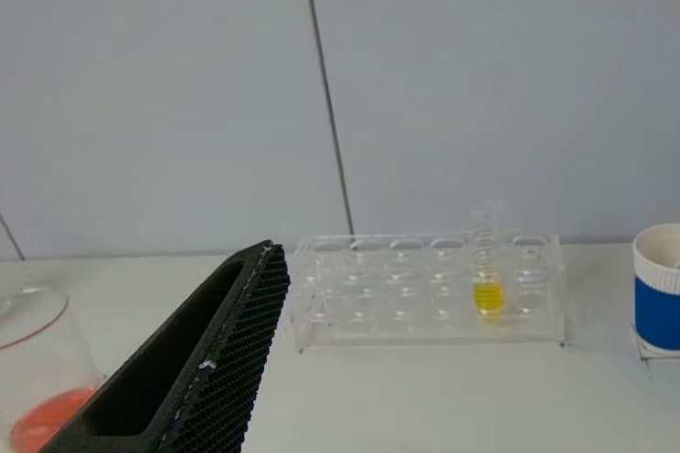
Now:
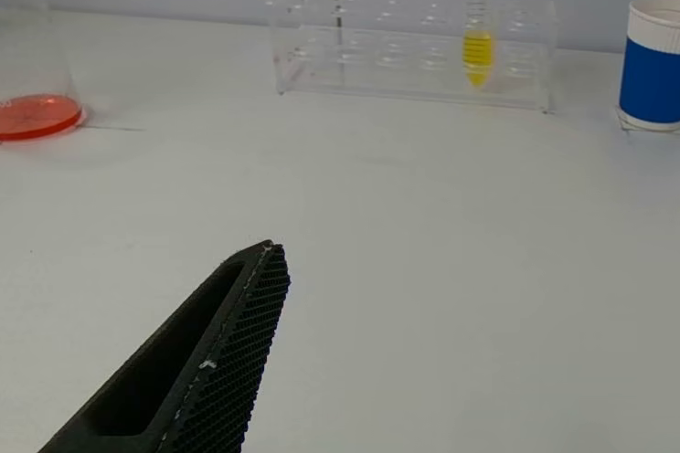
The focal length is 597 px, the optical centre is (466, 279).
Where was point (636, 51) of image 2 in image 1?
[645, 289]
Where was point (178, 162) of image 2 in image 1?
out of view
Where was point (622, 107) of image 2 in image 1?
[639, 331]
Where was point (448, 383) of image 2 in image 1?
out of view
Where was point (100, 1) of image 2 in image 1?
[130, 250]
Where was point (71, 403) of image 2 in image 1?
out of view
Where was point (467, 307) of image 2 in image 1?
out of view
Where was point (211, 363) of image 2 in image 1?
on the gripper
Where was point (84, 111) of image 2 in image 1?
hidden
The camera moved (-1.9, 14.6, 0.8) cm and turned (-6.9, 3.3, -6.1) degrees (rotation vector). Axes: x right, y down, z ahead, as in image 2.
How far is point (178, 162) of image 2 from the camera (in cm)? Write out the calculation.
Match in image 1: out of view, so can't triangulate
Depth by eye: about 41.1 cm
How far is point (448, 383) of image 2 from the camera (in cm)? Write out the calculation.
Match in image 1: out of view, so can't triangulate
Depth by eye: about 27.4 cm
